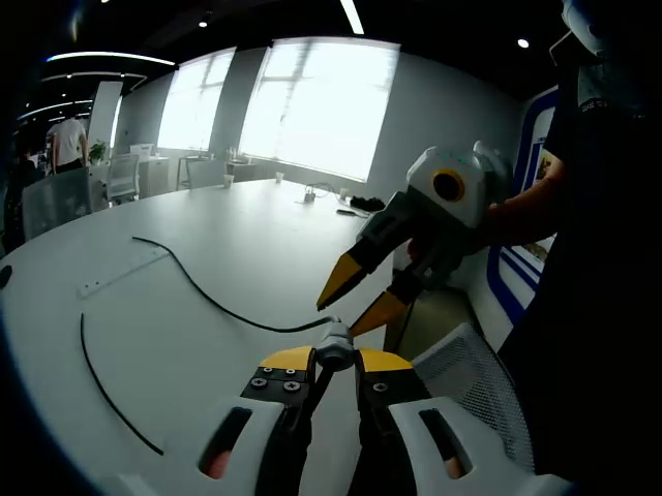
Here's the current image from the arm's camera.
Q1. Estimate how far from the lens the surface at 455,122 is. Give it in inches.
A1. Around 70 in.

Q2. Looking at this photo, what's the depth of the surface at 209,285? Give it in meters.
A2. That's 0.42 m.

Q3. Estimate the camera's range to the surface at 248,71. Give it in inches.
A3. Approximately 88 in.

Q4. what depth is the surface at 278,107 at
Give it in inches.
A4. Depth: 94 in.

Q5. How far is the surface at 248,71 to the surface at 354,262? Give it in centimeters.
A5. Estimated: 361 cm.

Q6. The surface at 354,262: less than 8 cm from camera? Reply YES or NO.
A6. NO.

